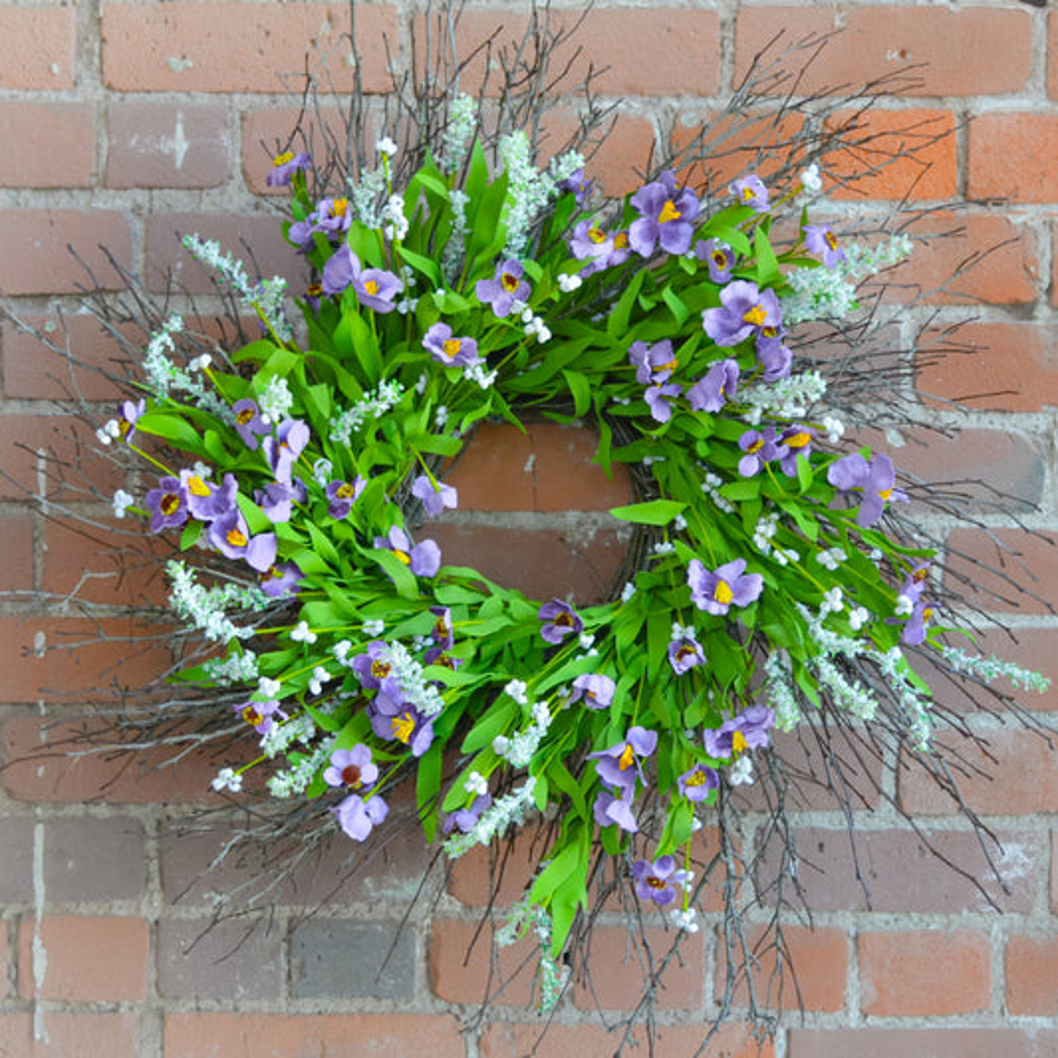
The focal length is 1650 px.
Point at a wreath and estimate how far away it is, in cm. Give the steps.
Pixel: (465, 646)
Edge pixels: (147, 360), (1029, 677)
Span in the image = sqrt((1029 - 147)^2 + (677 - 360)^2) = 937 px
Real span ≈ 60.5 cm
Depth = focal length * real span / span in the image = 1650 * 60.5 / 937 = 106.5 cm
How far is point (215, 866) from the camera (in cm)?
121.1
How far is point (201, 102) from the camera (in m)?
1.21
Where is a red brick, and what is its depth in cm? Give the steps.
Pixel: (596, 46)
Edge pixels: (413, 30), (715, 54)
Span in the image = sqrt((715 - 413)^2 + (54 - 30)^2) = 303 px
Real span ≈ 22.2 cm
Depth = focal length * real span / span in the image = 1650 * 22.2 / 303 = 120.9 cm
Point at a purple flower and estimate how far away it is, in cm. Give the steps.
Pixel: (663, 217)
Edge pixels: (648, 257), (673, 175)
Span in the image = sqrt((673 - 648)^2 + (257 - 175)^2) = 86 px
Real span ≈ 5.5 cm
Depth = focal length * real span / span in the image = 1650 * 5.5 / 86 = 105.5 cm
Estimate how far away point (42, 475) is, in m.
1.21
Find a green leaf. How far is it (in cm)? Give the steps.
Pixel: (650, 513)
Edge pixels: (610, 513), (685, 509)
Span in the image = sqrt((685 - 610)^2 + (513 - 509)^2) = 75 px
Real span ≈ 4.9 cm
Depth = focal length * real span / span in the image = 1650 * 4.9 / 75 = 107.8 cm
